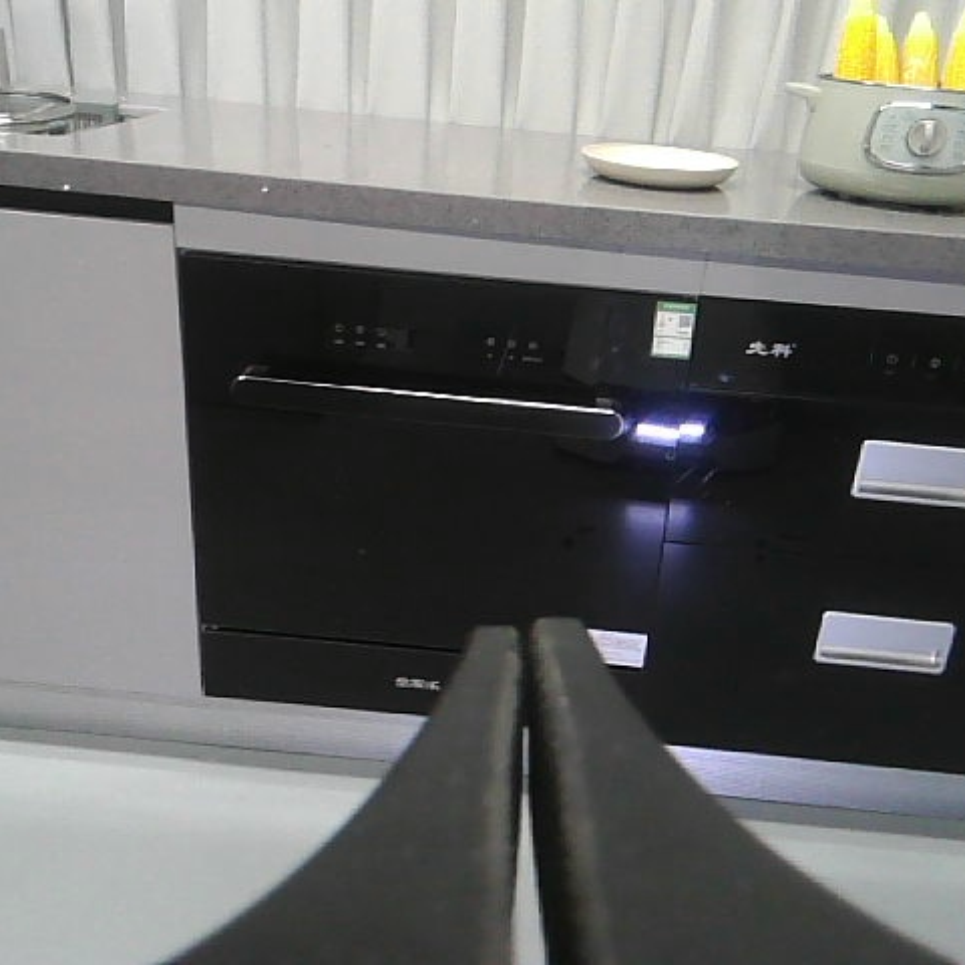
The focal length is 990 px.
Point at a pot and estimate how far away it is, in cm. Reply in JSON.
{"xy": [881, 141], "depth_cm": 112.8}
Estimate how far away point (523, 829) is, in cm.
81.7
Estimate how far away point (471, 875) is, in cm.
6.7
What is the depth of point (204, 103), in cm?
162.1
